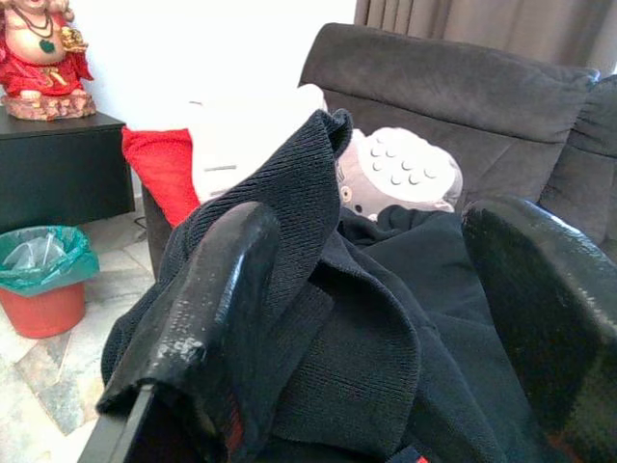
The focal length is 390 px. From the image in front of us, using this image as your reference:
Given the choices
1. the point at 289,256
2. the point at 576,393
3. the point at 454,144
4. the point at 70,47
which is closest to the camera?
the point at 576,393

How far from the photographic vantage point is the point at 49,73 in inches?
48.51

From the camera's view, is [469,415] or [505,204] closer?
[505,204]

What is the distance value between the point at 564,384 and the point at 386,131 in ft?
2.977

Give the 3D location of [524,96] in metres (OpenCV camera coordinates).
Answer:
(0.531, -0.315, 0.949)

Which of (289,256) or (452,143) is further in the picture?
(452,143)

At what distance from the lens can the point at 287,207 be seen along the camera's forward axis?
0.379ft

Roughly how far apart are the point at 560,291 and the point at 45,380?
1.237 m

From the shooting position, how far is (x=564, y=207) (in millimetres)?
895

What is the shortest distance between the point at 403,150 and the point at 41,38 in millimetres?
1142

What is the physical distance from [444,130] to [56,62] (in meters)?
1.216

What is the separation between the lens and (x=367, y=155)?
0.900m

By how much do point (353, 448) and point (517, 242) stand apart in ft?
0.261

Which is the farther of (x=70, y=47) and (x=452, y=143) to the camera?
(x=70, y=47)

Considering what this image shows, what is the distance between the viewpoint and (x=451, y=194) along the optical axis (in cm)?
84.9

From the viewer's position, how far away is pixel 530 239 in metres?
0.075

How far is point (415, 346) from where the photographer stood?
123 mm

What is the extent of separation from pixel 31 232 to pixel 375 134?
102.9cm

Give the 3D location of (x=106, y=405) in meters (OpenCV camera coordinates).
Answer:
(-0.030, 0.027, 0.058)

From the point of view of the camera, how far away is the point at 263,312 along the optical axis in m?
0.083

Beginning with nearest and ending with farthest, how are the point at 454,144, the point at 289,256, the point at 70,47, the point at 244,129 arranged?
1. the point at 289,256
2. the point at 244,129
3. the point at 454,144
4. the point at 70,47

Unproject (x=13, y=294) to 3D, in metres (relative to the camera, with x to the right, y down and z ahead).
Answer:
(-0.776, 0.182, 1.023)

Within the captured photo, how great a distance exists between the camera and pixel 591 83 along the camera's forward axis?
922mm
